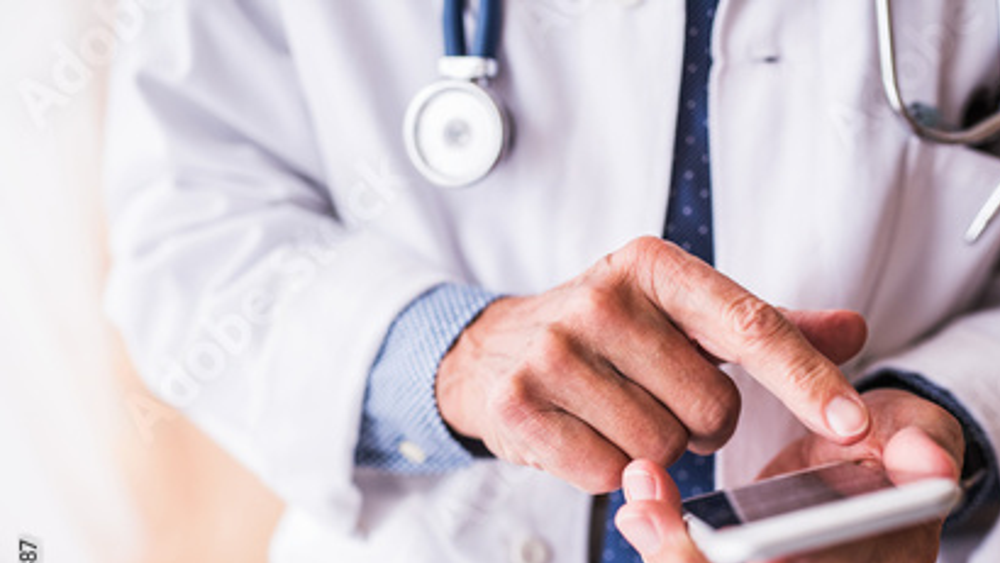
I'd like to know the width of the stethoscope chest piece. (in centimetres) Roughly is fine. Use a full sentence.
A gripper closing on the stethoscope chest piece needs an opening of about 5 cm.
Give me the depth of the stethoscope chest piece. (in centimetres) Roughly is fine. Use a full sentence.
The z-distance from the camera to the stethoscope chest piece is 66 cm.
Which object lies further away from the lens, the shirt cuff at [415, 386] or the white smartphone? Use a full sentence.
For the shirt cuff at [415, 386] versus the white smartphone, the deeper object is the shirt cuff.
